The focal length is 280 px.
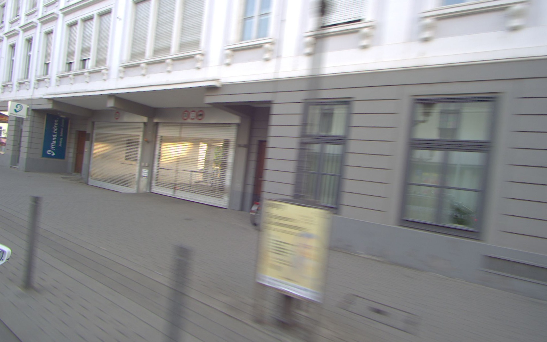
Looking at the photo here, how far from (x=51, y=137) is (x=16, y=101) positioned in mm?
3116

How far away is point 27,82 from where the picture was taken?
50.9ft

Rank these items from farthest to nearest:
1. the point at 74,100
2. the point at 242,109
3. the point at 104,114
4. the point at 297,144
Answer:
the point at 104,114 > the point at 74,100 > the point at 242,109 > the point at 297,144

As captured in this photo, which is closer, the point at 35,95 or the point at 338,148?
the point at 338,148

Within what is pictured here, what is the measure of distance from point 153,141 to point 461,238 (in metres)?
11.9

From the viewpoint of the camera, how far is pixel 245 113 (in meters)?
9.69

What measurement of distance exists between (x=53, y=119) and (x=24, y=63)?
12.2 feet

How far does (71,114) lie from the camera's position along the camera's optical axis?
55.0 feet

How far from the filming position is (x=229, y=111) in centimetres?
928

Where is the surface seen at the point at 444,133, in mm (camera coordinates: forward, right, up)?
(5331, 3223, 825)

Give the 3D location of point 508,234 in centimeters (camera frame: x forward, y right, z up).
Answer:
(475, 395, -91)

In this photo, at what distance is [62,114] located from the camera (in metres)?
16.4

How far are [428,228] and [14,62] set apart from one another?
2309cm

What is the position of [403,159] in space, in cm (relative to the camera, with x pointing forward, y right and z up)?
(565, 260, 37)

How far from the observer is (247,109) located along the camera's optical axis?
9.75 m

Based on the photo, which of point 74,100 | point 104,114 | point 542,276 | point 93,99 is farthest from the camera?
point 104,114

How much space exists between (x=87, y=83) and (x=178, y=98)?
17.2 ft

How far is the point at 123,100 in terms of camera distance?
11.4 metres

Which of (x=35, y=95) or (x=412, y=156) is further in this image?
(x=35, y=95)

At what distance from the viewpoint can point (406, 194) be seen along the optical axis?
5599 millimetres

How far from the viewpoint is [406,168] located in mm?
5565

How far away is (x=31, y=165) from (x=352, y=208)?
17.3 metres

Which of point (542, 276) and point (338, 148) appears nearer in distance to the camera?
point (542, 276)
